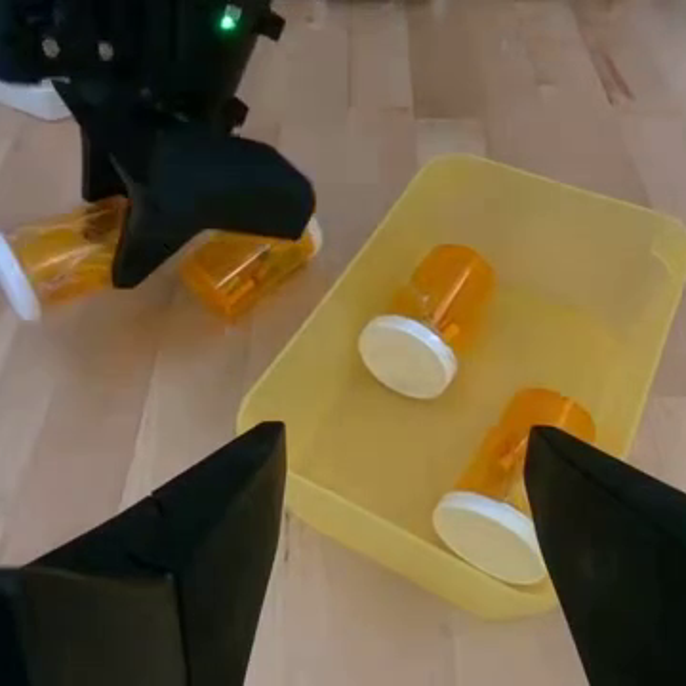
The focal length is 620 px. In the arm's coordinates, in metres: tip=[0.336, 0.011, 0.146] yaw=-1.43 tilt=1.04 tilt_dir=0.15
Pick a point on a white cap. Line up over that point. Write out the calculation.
White cap: at (408, 355)
Where the gripper would land: (389, 667)
Gap right in the picture: about 0.012 m
Gap up in the picture: about 0.119 m
Picture right, in the arm's axes = (cos(yaw), sin(yaw)) = (cos(-1.43), sin(-1.43)) = (0.140, -0.990)
Picture up, in the arm's axes = (-sin(yaw), cos(yaw)) = (0.990, 0.140)
Move = gap right * picture right + gap up * picture up = 0.012 * (0.140, -0.990) + 0.119 * (0.990, 0.140) = (0.119, 0.005) m
Target = tip + move = (0.336, 0.011) + (0.119, 0.005) = (0.455, 0.016) m
Distance to move = sqrt(0.119^2 + 0.005^2) = 0.119 m
Already lined up (within 0.02 m)? 0.119 >= 0.02, so no
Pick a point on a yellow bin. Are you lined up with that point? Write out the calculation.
Yellow bin: at (589, 256)
Where the gripper would land: (389, 667)
Gap right in the picture: about 0.104 m
Gap up in the picture: about 0.173 m
Picture right, in the arm's axes = (cos(yaw), sin(yaw)) = (cos(-1.43), sin(-1.43)) = (0.140, -0.990)
Picture up, in the arm's axes = (-sin(yaw), cos(yaw)) = (0.990, 0.140)
Move = gap right * picture right + gap up * picture up = 0.104 * (0.140, -0.990) + 0.173 * (0.990, 0.140) = (0.186, -0.079) m
Target = tip + move = (0.336, 0.011) + (0.186, -0.079) = (0.522, -0.068) m
Distance to move = sqrt(0.186^2 + (-0.079)^2) = 0.202 m
Lined up (within 0.02 m)? 0.202 >= 0.02, so no
